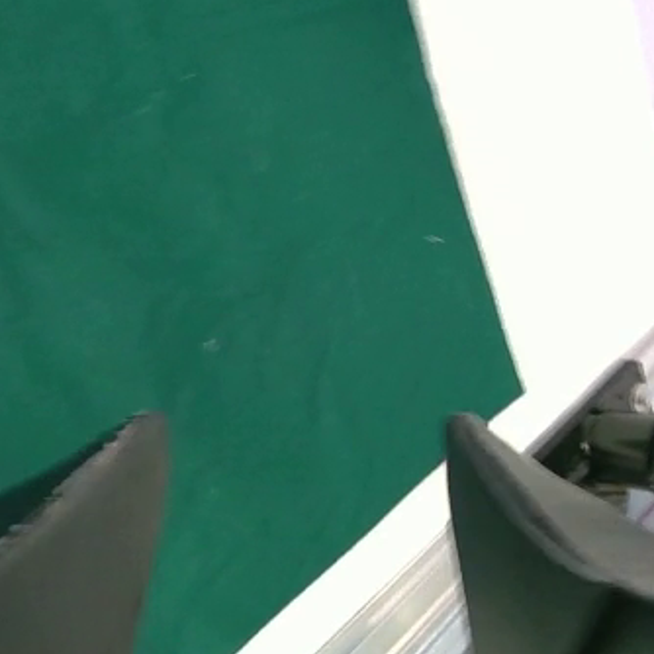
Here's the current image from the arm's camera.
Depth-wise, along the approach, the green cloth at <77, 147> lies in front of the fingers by 200 mm.
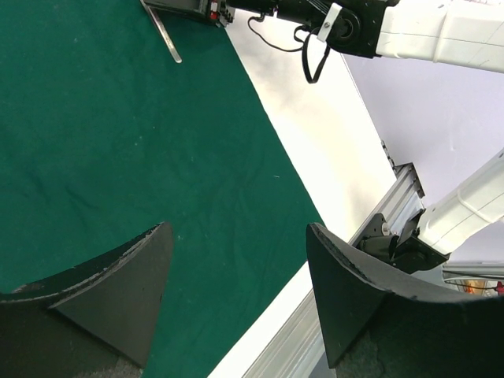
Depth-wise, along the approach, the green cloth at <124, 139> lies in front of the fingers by 179 mm.
